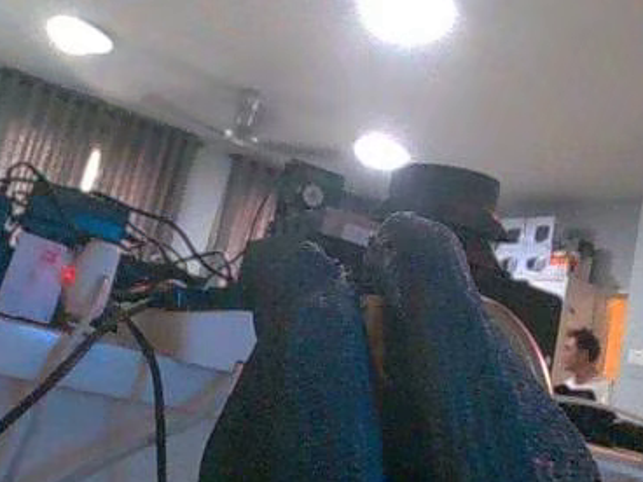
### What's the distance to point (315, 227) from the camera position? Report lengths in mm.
700

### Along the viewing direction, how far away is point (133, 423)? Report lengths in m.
0.490

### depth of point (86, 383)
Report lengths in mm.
471

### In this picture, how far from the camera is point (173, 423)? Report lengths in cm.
50.4

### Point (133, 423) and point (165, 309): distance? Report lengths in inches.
3.3

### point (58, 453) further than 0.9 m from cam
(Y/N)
N

